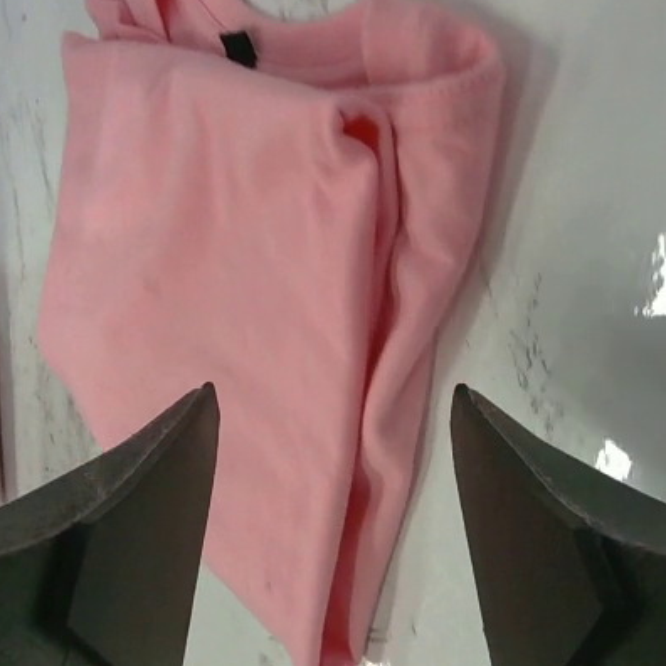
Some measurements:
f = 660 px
How close are the fingertips to the pink fabric at 268,224, distance-wise?
A: 298 mm
B: 150 mm
C: 76 mm
D: 590 mm
=> C
Is the gripper going to be short of the small black tag at 237,44 even after moving 67 mm in the direction it points?
A: Yes
B: No
=> A
Side of the small black tag at 237,44 with respect to the end effector: left or right?
A: left
B: right
=> A
